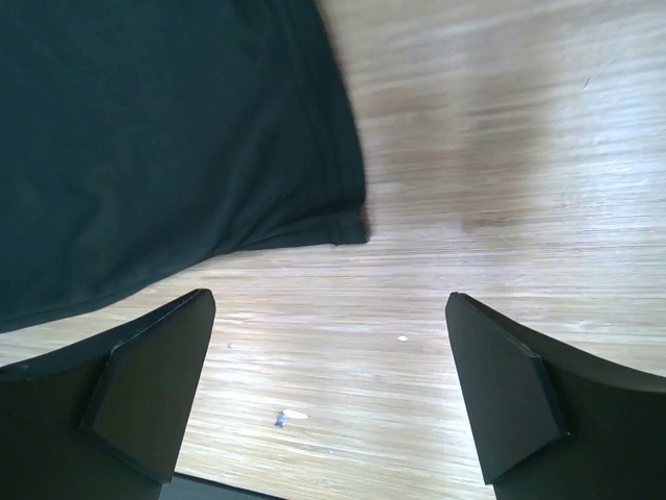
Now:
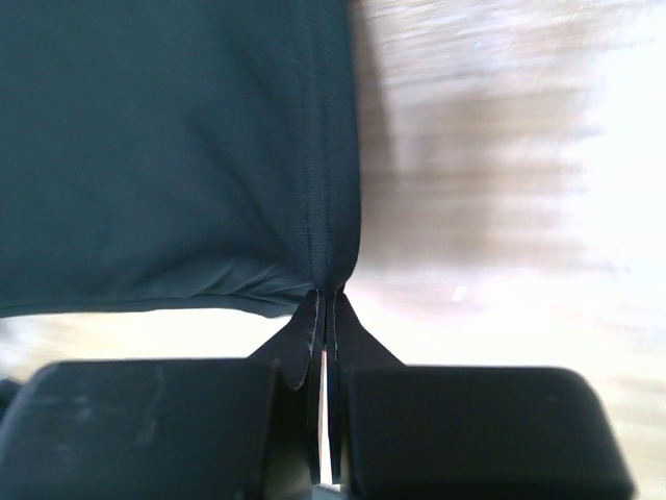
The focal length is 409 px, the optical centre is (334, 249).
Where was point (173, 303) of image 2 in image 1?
hidden
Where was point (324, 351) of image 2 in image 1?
on the gripper
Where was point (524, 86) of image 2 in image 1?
[434, 192]
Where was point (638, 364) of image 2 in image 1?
hidden
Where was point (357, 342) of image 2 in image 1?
on the gripper
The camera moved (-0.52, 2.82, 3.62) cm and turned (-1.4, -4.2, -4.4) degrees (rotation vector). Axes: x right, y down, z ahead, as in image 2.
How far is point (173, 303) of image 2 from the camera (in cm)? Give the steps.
In image 1: hidden, so can't triangulate
Depth by eye ≈ 24.6 cm
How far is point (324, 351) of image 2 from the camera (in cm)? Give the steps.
In image 1: it moves with the camera, so can't triangulate
Depth by eye ≈ 9.0 cm
